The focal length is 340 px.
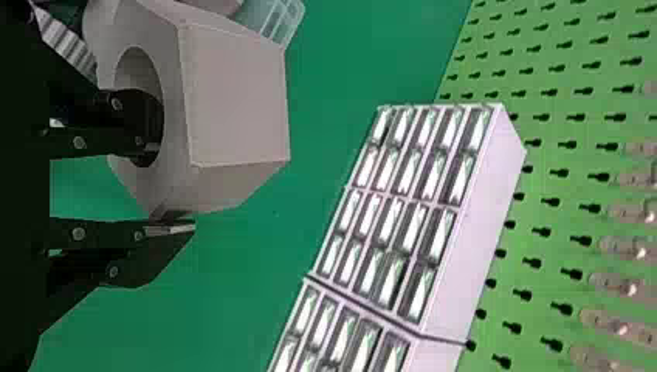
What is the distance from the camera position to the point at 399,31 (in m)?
0.63

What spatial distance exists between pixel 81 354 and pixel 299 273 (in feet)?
0.98

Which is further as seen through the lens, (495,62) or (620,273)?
(495,62)

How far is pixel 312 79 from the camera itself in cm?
51.4

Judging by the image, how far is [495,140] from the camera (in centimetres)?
46.9

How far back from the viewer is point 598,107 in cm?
52.1

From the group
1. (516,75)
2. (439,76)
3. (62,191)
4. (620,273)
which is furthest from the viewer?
(439,76)

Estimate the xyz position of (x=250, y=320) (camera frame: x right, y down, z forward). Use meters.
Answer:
(-0.120, 0.197, 0.502)

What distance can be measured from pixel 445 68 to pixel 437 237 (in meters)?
0.48

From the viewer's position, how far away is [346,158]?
58.8cm

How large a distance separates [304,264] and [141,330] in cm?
24.9

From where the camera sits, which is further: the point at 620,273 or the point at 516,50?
the point at 516,50

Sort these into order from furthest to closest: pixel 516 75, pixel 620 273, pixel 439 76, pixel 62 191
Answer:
pixel 439 76 > pixel 516 75 > pixel 620 273 > pixel 62 191

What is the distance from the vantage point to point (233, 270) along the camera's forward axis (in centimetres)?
47.0

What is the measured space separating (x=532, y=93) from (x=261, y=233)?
1.754ft

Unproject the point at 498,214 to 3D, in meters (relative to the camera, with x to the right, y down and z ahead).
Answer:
(0.262, 0.040, 0.519)

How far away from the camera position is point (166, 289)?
1.345 ft

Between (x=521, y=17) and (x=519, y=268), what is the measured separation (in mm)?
514

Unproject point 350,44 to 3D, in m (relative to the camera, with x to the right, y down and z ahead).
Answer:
(0.035, -0.242, 0.556)

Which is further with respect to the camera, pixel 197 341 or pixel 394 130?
pixel 394 130

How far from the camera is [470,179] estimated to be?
17.57 inches

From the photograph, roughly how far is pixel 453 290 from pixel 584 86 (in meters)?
0.41

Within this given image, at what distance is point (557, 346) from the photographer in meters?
0.45
